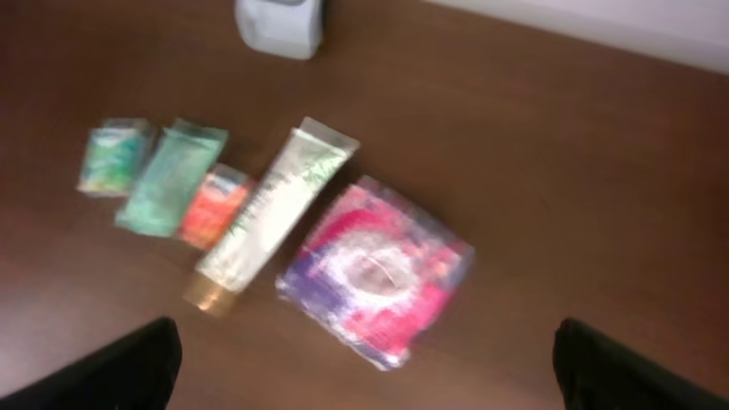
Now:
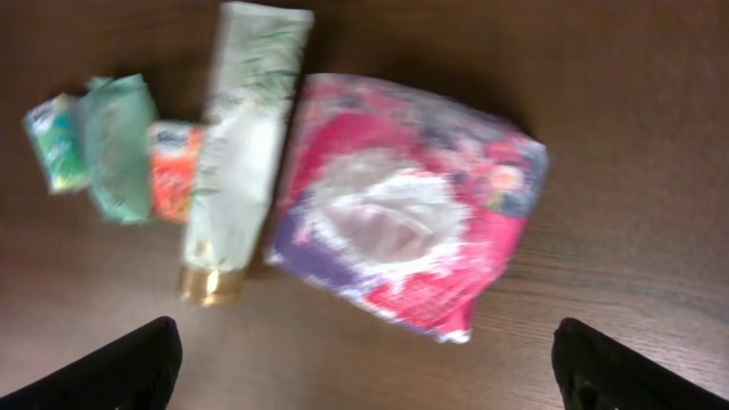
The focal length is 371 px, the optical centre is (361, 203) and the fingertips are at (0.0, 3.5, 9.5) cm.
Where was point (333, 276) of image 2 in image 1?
[326, 303]
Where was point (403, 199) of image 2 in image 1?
[387, 264]
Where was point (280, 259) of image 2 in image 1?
[287, 286]
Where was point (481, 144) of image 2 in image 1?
[432, 247]
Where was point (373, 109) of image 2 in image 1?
[378, 213]
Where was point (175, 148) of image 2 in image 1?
[219, 195]
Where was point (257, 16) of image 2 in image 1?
[312, 142]
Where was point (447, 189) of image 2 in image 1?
[410, 265]
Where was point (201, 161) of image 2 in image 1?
[247, 208]
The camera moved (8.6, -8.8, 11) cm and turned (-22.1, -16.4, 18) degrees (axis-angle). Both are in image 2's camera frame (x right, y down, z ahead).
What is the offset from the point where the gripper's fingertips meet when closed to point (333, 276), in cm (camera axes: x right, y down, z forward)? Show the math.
In image 1: (326, 303)
Lens distortion: small
With the camera's turn undone = (326, 303) rotated by (22.1, 16.4, -18) degrees = (442, 148)
Parallax in y = 148 - 276 = -128 px
Pixels from centre = 148 - 203 = -55 px
Depth = (focal length * move down - pixels from centre * move ahead) / parallax = (371 * (-8.8) - (-55) * 11) / (-128) = (-3264.8 - (-605)) / (-128) = -2659.8 / (-128) = 20.8 cm
Right of the camera = (x - centre x) * depth / focal length = (333 - 361) * 20.8 / 371 = -1.6 cm
Down from the camera = (y - centre y) * depth / focal length = (276 - 203) * 20.8 / 371 = 4.1 cm
Offset = (right, down, depth) - fingertips = (-1.6, 4.1, 20.8) - (0.0, 3.5, 9.5) = (-1.6, 0.6, 11.3) cm
Between the fingers? no
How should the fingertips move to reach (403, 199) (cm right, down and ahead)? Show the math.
In image 1: (387, 264)
Lens distortion: small
With the camera's turn undone = (387, 264) rotated by (22.1, 16.4, -18) degrees = (496, 89)
Parallax in y = 89 - 199 = -110 px
Pixels from centre = 89 - 203 = -114 px
Depth = (focal length * move down - pixels from centre * move ahead) / parallax = (371 * (-8.8) - (-114) * 11) / (-110) = (-3264.8 - (-1254)) / (-110) = -2010.8 / (-110) = 18.3 cm
Right of the camera = (x - centre x) * depth / focal length = (403 - 361) * 18.3 / 371 = 2.1 cm
Down from the camera = (y - centre y) * depth / focal length = (199 - 203) * 18.3 / 371 = -0.2 cm
Offset = (right, down, depth) - fingertips = (2.1, -0.2, 18.3) - (0.0, 3.5, 9.5) = (2.1, -3.7, 8.8) cm
Between the fingers? no
